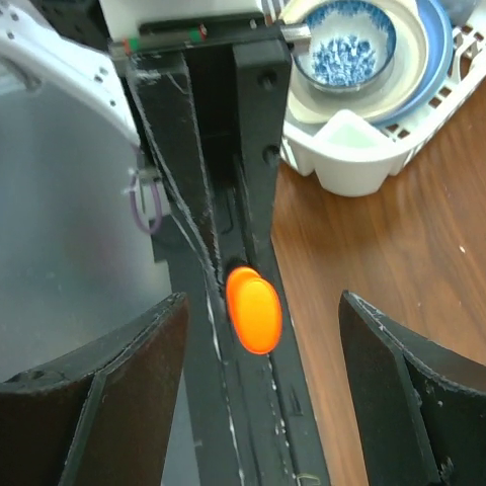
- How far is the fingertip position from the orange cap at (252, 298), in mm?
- The Euclidean distance from the gripper fingertips to the orange cap at (252, 298) is 11 millimetres.
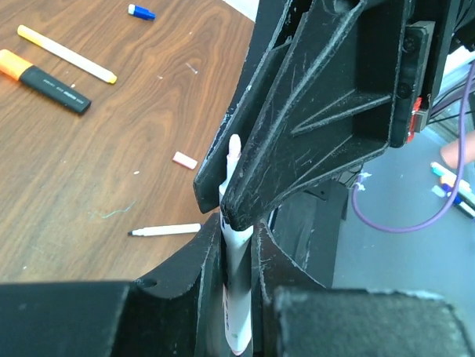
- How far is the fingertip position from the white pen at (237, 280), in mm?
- The Euclidean distance from the gripper fingertips to the white pen at (237, 280) is 30 millimetres.
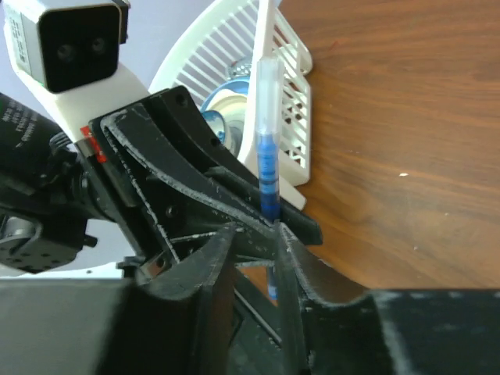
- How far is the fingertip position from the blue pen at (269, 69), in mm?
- The Euclidean distance from the gripper fingertips to the blue pen at (269, 69) is 72 millimetres.
